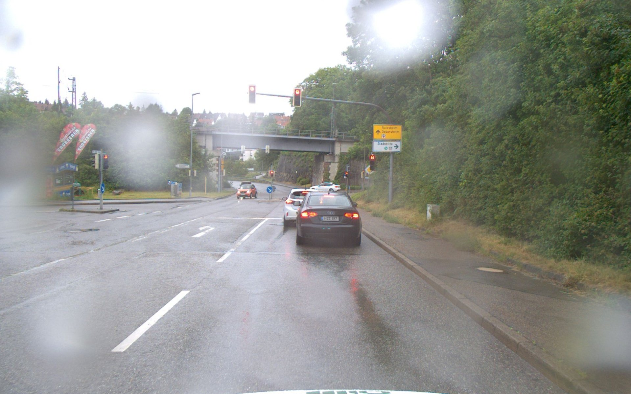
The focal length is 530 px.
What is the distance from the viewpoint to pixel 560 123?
11182 mm

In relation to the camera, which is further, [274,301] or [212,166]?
[212,166]

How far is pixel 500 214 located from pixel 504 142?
183 cm

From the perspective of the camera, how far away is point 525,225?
40.9 ft

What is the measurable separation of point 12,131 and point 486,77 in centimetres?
6602

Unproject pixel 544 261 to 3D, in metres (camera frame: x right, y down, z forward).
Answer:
(4.30, 1.25, 10.21)

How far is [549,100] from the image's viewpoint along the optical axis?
1167 cm

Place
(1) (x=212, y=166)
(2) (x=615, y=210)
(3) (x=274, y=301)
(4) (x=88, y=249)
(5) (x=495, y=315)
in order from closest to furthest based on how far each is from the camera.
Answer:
1. (5) (x=495, y=315)
2. (3) (x=274, y=301)
3. (2) (x=615, y=210)
4. (4) (x=88, y=249)
5. (1) (x=212, y=166)

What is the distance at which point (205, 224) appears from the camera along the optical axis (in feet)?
63.8

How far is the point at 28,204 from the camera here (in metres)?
37.9

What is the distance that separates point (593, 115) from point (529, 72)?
3.27m

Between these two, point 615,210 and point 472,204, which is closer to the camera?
point 615,210

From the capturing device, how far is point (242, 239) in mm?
14584

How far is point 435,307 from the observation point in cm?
668

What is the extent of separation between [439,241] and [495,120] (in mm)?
3416

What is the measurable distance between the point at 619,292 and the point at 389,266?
12.4ft

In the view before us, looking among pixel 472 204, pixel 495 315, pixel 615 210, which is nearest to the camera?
pixel 495 315

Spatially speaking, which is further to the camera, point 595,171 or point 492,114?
point 492,114

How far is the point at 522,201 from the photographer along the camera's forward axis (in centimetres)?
1270

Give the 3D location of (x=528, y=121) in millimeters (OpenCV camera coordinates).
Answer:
(4713, -1571, 12037)

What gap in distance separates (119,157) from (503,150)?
60775 mm

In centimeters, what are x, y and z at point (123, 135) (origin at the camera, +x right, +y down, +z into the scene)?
(-2672, -749, 7171)

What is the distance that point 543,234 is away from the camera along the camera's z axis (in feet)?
37.0
